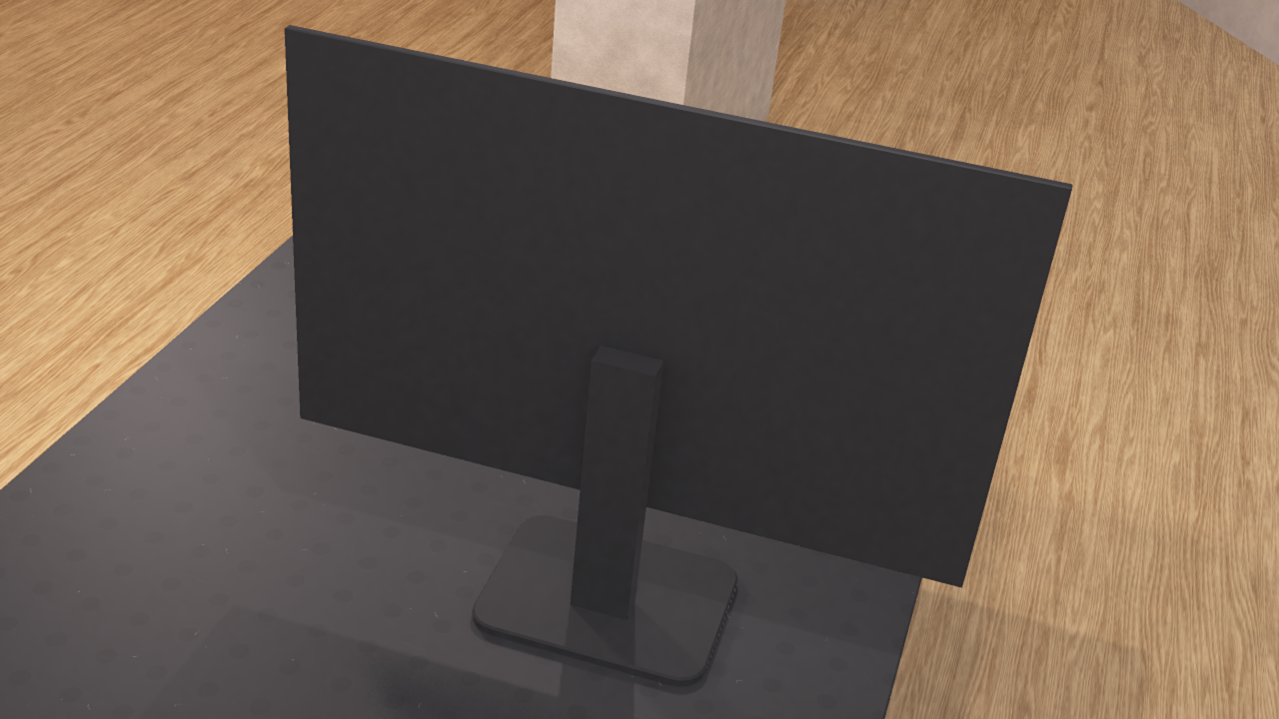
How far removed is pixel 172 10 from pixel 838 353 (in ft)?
11.182

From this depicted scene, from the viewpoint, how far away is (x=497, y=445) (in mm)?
1358

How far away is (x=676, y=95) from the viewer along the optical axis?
2.977 m

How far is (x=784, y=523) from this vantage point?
1312 mm

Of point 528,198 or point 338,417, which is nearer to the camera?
point 528,198

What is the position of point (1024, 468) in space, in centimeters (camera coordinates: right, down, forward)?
(69.2, 19.7, 273.5)

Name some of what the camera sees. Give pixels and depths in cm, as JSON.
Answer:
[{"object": "monitor", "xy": [655, 328], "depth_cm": 124.6}]

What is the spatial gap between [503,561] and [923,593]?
3.818ft

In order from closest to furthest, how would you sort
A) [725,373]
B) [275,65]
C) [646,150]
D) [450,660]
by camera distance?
[646,150]
[725,373]
[450,660]
[275,65]

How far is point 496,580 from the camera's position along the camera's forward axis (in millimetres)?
1415

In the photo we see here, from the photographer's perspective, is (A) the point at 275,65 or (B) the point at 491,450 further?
(A) the point at 275,65

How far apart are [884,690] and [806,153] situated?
20.13 inches

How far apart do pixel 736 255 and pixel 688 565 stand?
1.272 feet

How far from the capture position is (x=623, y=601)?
1.376 m

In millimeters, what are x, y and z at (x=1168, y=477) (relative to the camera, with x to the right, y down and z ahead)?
(957, 214, 2752)

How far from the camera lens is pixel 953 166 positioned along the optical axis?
3.612 ft

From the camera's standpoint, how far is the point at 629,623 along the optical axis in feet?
4.537

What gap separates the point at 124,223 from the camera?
10.414ft
